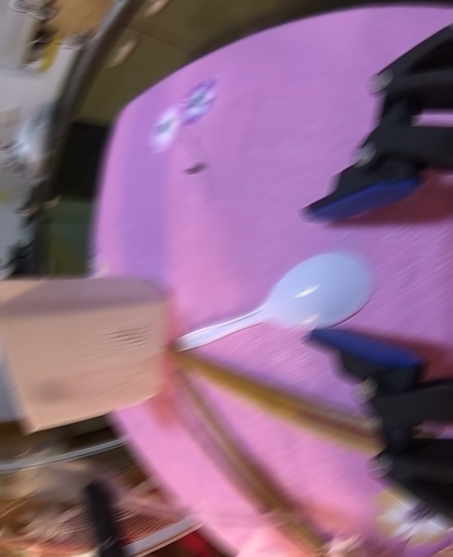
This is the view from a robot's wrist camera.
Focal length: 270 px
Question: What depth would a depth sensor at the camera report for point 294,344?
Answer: 15 cm

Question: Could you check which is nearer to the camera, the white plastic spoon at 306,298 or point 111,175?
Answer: The white plastic spoon at 306,298

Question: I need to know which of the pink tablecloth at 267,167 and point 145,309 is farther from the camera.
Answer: Point 145,309

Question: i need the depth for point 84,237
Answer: 149 cm

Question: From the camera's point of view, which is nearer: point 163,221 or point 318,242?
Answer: Point 318,242

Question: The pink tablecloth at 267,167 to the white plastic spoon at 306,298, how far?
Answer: 9 cm

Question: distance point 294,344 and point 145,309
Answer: 14 cm

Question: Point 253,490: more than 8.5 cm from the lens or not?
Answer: Yep

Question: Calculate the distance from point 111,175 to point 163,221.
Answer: 21 cm

